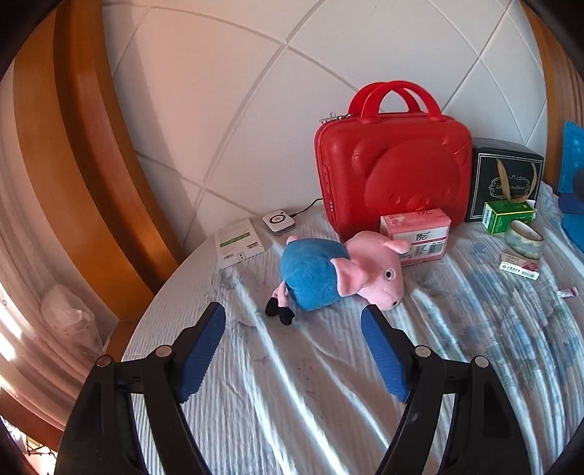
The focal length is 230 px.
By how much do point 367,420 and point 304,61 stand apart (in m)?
0.640

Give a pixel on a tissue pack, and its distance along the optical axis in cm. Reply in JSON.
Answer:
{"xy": [420, 234], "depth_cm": 30.3}

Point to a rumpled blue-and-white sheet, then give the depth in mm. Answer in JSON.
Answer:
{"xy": [329, 384], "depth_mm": 234}

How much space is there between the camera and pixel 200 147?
48.6cm

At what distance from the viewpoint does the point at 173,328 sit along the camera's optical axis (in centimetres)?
35.9

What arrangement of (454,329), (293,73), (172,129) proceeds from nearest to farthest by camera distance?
(454,329), (293,73), (172,129)

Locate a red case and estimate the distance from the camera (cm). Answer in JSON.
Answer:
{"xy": [394, 175], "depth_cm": 29.8}

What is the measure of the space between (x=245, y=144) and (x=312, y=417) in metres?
0.543

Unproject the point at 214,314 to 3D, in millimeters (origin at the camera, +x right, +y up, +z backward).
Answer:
(-36, -32, -100)

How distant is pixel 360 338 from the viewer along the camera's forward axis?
10.86 inches

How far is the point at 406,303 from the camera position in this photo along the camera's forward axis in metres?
0.297

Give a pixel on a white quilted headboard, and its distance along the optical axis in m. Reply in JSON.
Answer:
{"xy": [226, 110], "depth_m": 0.438}

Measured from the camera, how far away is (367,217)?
348 millimetres

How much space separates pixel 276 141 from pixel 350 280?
384 mm

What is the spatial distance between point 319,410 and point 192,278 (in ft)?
1.246

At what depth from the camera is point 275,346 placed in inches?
11.25

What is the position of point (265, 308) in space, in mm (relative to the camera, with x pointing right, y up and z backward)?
(-39, -97, -348)

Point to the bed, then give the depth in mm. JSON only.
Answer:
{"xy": [292, 365], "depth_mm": 267}

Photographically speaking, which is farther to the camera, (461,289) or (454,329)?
(461,289)

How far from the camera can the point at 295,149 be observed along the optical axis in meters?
0.506

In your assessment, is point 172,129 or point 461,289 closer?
point 461,289

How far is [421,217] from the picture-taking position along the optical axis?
0.312 meters

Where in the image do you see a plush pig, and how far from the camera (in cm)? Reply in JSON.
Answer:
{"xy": [339, 272], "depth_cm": 26.9}
